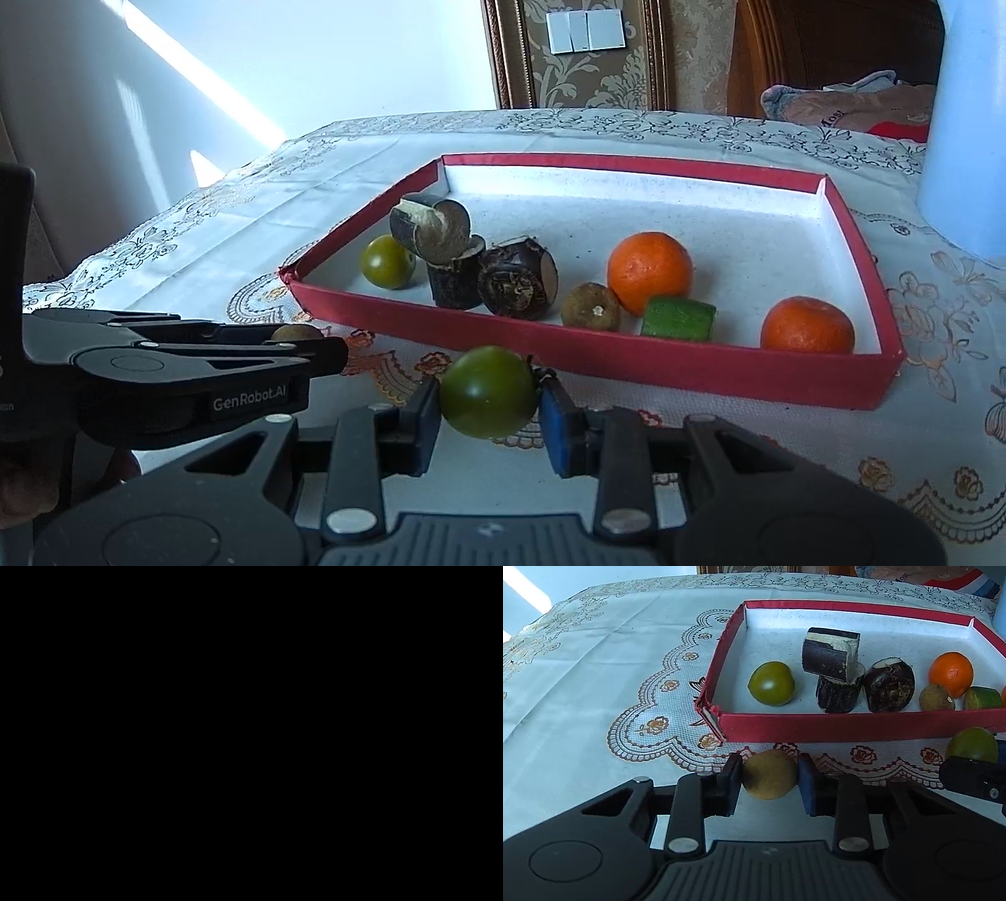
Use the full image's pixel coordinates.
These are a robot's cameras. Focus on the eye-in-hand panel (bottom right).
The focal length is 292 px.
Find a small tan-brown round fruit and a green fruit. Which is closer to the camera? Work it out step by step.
Small tan-brown round fruit: at (770, 775), depth: about 13.7 cm
Green fruit: at (772, 683), depth: about 21.0 cm
Compare the depths: 13.7 < 21.0
Answer: small tan-brown round fruit
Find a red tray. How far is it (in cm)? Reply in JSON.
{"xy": [885, 729], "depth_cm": 18.0}
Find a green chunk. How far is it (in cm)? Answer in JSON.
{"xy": [983, 698], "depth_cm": 18.3}
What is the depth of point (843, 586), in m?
0.52
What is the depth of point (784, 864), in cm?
5.2
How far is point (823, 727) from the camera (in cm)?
17.8
